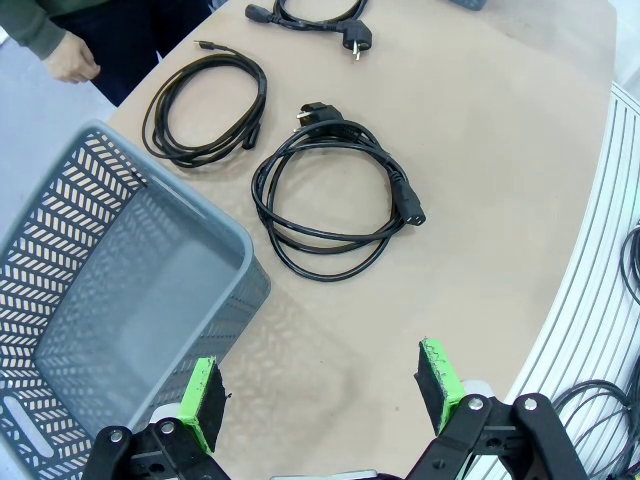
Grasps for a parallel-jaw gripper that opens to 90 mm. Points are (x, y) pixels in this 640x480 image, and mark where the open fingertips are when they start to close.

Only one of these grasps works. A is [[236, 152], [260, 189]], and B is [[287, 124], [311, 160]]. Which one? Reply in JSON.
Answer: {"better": "B", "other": "finger_hits_object"}

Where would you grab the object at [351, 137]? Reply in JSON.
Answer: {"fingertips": [[348, 165], [379, 134]]}

